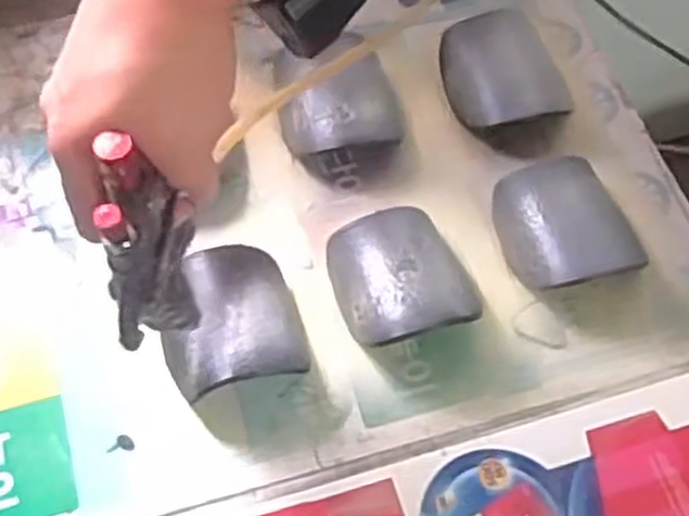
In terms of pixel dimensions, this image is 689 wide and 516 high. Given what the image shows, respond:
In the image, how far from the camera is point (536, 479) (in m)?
0.512

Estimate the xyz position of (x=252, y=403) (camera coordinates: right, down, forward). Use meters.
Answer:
(-0.057, 0.089, 0.528)

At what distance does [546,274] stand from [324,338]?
0.145 meters

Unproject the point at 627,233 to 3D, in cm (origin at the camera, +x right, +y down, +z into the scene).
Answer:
(18.1, -1.6, 55.5)

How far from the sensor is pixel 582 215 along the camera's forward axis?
559 mm

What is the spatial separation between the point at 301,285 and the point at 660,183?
266 millimetres

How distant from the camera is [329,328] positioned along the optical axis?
55.1cm

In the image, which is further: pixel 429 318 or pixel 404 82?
pixel 404 82

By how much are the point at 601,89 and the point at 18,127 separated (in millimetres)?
429

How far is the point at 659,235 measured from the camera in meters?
0.592

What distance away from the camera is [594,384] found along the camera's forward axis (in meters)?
0.545

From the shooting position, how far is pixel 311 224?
1.913ft

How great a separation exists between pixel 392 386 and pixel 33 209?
270mm

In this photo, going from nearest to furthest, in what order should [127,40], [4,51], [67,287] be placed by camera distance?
[127,40] → [67,287] → [4,51]

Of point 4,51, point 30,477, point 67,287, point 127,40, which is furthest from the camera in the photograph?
point 4,51

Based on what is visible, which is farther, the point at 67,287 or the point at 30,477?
the point at 67,287

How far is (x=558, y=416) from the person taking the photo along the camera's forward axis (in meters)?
0.533

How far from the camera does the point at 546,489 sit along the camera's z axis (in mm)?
510

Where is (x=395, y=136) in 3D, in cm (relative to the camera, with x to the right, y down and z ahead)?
(3.5, -8.3, 59.0)

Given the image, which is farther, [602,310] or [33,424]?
[602,310]

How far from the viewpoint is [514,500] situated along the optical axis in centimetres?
50.5

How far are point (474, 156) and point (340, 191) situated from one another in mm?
105

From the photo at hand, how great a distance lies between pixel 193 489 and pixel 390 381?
135mm
